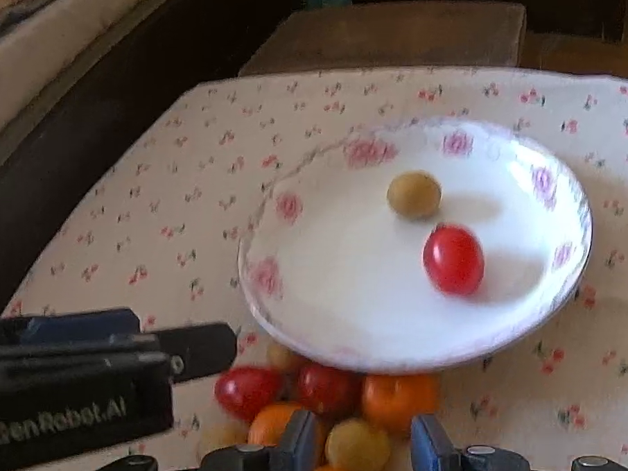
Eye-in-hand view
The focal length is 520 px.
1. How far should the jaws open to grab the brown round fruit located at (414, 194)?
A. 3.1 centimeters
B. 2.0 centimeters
A.
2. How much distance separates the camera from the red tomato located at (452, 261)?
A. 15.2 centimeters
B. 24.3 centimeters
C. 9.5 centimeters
B.
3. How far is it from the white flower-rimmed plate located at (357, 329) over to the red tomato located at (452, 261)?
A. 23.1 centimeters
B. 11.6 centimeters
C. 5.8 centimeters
C.
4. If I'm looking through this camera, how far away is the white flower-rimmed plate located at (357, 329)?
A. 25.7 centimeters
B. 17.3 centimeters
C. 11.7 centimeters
A.
